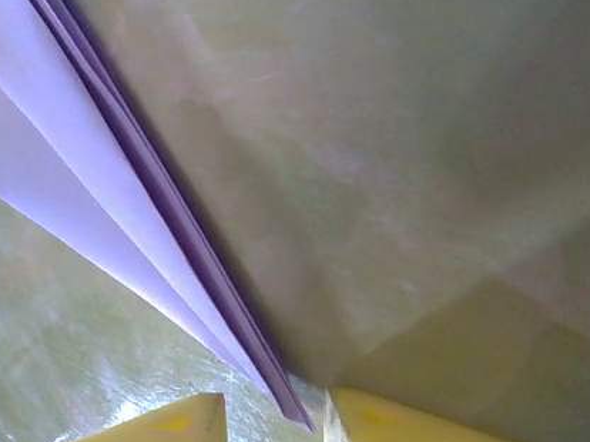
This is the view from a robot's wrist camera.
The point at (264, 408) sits 4.3 in from the camera.
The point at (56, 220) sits 5.2 in from the camera.
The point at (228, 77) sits 3.0 in from the camera.
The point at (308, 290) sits 3.4 in from the camera.
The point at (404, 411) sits 3.2 in from the camera.
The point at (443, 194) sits 2.5 in from the camera.
